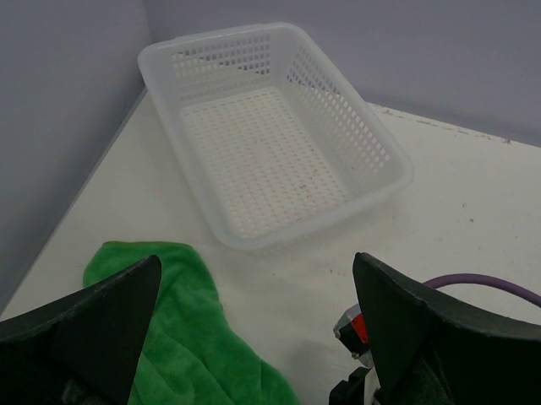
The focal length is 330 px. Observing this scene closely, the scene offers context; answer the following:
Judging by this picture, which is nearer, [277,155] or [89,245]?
[89,245]

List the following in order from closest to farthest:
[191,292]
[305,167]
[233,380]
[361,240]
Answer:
[233,380]
[191,292]
[361,240]
[305,167]

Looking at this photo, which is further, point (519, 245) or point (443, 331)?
point (519, 245)

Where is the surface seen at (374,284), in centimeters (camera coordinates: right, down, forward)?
(3.6, 2.9, 12.1)

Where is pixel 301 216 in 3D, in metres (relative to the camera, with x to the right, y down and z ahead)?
(0.036, 0.016, 0.471)

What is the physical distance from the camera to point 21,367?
0.214 ft

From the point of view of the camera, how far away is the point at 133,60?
0.576m

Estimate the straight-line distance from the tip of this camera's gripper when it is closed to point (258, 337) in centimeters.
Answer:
26.9

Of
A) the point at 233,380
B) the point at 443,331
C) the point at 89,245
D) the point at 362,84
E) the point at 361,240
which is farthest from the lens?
the point at 362,84

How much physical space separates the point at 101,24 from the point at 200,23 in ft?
0.550

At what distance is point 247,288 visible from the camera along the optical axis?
0.410 m

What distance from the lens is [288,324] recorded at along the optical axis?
15.52 inches

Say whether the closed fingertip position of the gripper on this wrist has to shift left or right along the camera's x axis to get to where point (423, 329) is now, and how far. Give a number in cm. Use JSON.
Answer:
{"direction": "right", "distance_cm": 4.6}

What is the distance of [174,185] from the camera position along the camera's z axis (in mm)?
475

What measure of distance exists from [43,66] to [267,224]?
1.094 ft

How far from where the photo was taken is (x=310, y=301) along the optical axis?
0.412 meters

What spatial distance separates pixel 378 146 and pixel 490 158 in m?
0.279

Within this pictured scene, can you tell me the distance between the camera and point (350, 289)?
42.5 centimetres

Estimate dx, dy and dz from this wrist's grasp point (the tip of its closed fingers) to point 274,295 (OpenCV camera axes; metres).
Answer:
(0.006, 0.088, 0.262)

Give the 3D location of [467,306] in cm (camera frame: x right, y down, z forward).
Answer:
(5.2, 2.8, 8.8)

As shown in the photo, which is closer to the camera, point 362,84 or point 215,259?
point 215,259

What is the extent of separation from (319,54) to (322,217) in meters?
0.276

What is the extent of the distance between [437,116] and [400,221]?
26.6 centimetres

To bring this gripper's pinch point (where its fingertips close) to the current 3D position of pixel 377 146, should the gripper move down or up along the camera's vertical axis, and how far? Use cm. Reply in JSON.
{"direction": "up", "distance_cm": 10.4}

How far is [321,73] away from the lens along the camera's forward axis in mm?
503

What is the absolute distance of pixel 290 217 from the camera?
46.8 centimetres

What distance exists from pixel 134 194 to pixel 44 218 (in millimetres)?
126
